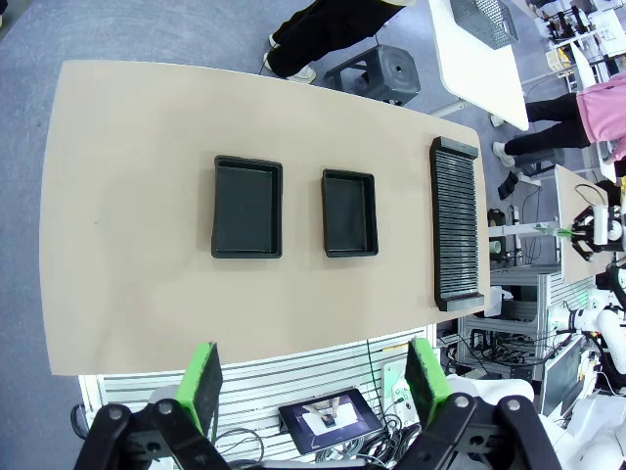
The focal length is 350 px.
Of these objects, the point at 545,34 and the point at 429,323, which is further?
the point at 545,34

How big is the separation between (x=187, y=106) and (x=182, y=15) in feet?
4.07

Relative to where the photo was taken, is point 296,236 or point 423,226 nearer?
point 296,236

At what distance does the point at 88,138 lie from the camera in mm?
535

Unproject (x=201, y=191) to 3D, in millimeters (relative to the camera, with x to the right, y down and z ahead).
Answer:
(-210, -91, 641)

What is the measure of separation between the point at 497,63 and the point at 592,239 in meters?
0.98

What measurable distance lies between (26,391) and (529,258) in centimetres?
372.7

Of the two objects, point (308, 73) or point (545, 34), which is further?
point (545, 34)

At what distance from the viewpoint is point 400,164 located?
34.87 inches

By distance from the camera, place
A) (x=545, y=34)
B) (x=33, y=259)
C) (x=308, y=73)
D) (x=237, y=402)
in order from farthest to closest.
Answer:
1. (x=545, y=34)
2. (x=308, y=73)
3. (x=33, y=259)
4. (x=237, y=402)

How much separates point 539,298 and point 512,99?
1.06 metres

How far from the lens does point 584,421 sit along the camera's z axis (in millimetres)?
1422

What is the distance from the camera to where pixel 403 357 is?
102.6 centimetres

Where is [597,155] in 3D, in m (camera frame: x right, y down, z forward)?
(4.517, -1.345, 4.198)

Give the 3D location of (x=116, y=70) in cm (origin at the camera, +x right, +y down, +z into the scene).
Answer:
(-38.1, -32.8, 55.8)

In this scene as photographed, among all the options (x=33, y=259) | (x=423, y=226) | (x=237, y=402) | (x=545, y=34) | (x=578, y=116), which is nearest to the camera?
(x=237, y=402)

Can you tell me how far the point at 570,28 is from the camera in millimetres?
3662

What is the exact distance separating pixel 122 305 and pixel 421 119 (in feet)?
2.88

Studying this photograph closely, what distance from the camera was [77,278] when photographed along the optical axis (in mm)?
521

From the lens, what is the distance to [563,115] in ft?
6.89

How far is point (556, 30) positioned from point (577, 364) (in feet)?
16.88

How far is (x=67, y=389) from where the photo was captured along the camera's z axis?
3.738 ft

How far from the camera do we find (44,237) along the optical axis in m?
0.49
